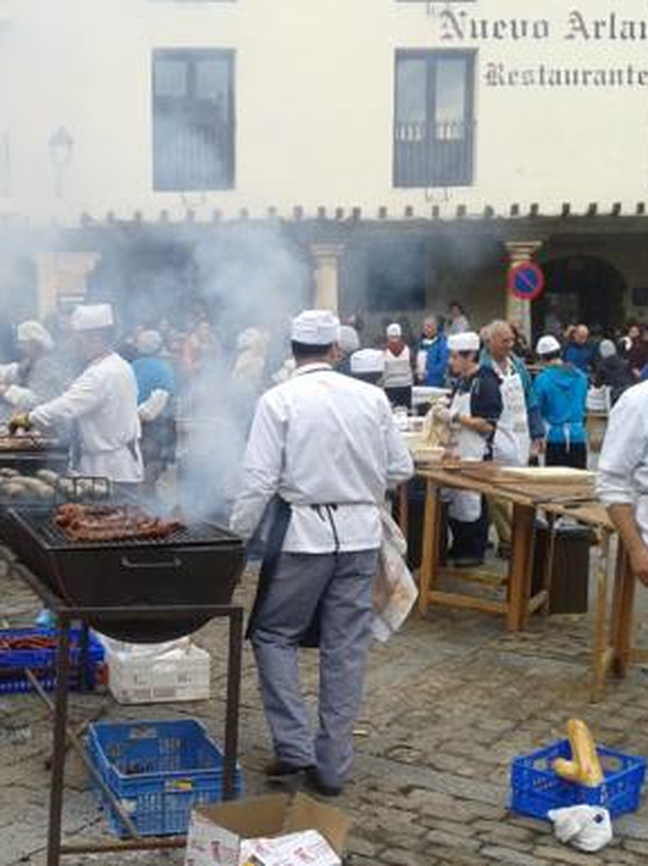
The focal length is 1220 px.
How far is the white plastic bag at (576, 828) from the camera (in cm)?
410.9
